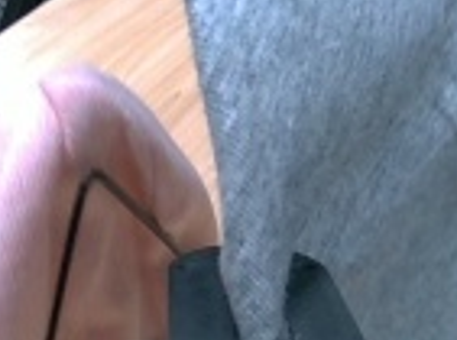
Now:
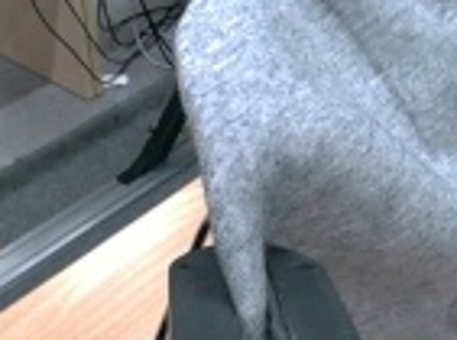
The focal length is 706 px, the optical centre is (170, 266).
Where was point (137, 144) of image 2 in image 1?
out of view
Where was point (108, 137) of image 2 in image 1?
out of view
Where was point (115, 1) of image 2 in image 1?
out of view
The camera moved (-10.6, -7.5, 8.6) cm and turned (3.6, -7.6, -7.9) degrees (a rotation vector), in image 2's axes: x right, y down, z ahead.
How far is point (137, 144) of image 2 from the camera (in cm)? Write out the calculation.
In image 1: out of view, so can't triangulate
Estimated depth ≈ 156.4 cm
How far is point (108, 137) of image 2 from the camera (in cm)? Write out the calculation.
In image 1: out of view, so can't triangulate
Estimated depth ≈ 158.4 cm
